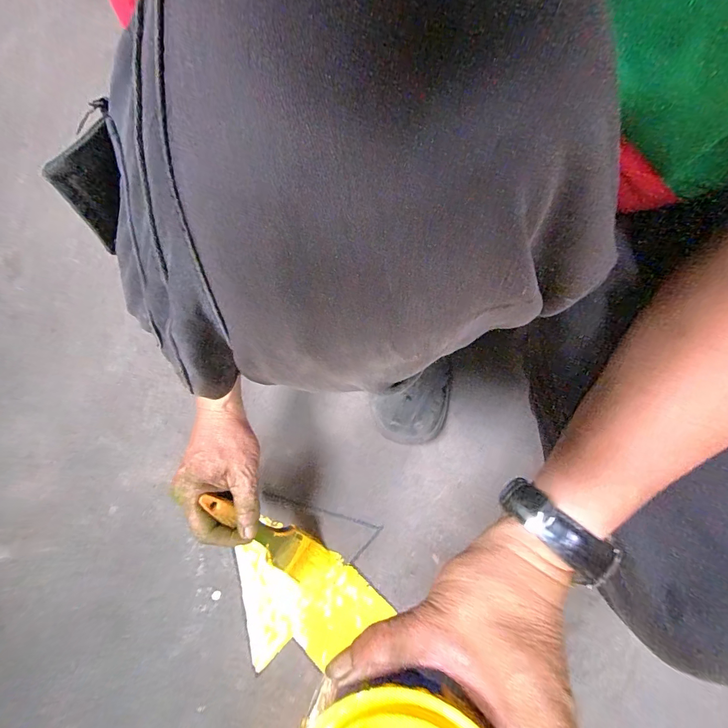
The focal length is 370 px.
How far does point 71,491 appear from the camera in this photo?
463 mm

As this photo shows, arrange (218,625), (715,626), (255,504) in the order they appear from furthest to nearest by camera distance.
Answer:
(218,625) → (255,504) → (715,626)

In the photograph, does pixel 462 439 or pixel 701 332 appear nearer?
pixel 701 332

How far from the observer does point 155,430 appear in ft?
1.589

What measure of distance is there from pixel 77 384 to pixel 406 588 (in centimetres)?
52.5

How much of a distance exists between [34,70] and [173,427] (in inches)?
37.26

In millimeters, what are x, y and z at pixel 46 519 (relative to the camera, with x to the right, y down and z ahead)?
(-392, 192, 452)

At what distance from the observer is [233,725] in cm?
37.3

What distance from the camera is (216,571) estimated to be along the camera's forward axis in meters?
0.426

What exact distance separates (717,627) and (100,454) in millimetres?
613

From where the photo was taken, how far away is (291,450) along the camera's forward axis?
1.534ft

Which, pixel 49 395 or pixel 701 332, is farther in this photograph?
pixel 49 395

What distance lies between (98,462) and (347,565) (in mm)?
345

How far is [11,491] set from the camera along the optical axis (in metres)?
0.463

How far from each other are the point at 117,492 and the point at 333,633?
31.1cm

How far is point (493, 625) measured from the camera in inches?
6.88

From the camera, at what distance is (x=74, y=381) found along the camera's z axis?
1.743 feet

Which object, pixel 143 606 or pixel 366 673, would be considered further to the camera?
pixel 143 606

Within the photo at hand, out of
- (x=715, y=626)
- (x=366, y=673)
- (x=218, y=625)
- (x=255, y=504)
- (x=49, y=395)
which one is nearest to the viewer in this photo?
(x=366, y=673)

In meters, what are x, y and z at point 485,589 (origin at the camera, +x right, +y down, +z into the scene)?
(0.061, 0.113, 0.183)

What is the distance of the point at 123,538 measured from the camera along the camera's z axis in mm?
449

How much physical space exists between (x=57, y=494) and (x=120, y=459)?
0.276 feet

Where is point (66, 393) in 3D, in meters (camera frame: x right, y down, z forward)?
(-0.425, 0.042, 0.523)
